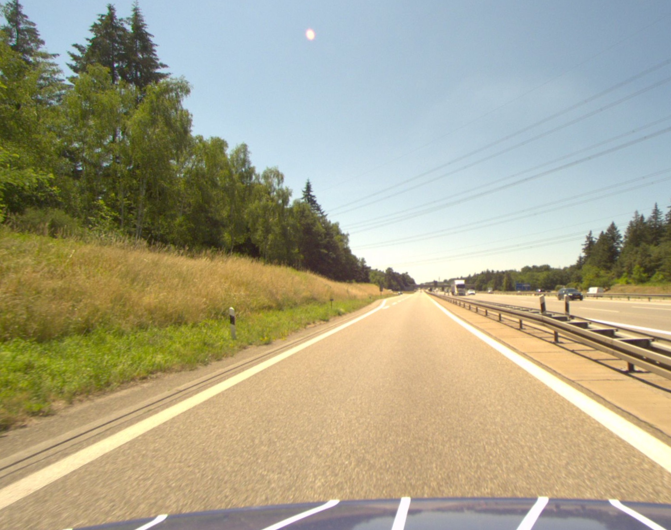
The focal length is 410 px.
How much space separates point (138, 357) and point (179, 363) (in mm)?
845

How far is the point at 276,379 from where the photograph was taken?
8056 mm

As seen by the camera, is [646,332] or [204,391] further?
[646,332]

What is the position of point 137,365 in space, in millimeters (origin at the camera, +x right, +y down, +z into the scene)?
(-3566, 1899, 8203)

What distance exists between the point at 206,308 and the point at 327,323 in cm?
785

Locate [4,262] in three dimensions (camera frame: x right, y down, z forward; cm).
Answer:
(-693, 0, 1021)

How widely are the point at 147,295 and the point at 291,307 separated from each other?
35.6ft

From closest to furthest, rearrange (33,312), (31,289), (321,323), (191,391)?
1. (191,391)
2. (33,312)
3. (31,289)
4. (321,323)

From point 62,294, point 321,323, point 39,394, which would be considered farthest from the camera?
point 321,323

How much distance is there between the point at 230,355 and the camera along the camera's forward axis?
10.5 m

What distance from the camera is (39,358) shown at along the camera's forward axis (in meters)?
7.74

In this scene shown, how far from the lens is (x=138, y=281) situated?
13.8 metres

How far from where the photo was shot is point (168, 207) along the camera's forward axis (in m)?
33.2

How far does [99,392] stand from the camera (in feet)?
22.8

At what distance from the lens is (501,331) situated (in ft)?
47.1

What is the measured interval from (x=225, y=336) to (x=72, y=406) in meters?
6.00

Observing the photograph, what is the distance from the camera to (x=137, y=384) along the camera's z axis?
7682mm

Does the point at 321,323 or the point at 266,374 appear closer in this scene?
the point at 266,374

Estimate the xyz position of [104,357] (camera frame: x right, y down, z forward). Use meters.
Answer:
(-4.15, 1.75, 8.29)

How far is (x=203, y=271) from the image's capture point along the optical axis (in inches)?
715

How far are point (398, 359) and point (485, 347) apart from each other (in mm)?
3106

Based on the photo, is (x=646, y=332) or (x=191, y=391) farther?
(x=646, y=332)

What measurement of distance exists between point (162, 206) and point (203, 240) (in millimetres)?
4052
